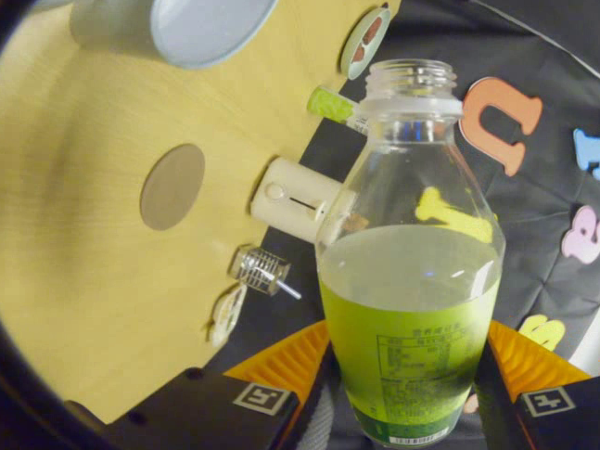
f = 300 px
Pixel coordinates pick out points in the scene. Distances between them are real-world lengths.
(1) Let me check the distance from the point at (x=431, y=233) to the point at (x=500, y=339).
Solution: approximately 0.071 metres
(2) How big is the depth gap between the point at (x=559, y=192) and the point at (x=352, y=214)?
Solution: approximately 0.637 metres
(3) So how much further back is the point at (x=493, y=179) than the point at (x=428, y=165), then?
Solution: approximately 0.669 metres
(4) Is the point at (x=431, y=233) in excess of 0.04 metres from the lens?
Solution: yes
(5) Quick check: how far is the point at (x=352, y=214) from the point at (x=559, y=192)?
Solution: approximately 1.072 metres
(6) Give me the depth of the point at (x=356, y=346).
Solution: approximately 0.096 metres
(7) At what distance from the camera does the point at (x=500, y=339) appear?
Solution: approximately 0.097 metres
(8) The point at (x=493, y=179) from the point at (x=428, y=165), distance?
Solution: approximately 0.868 metres
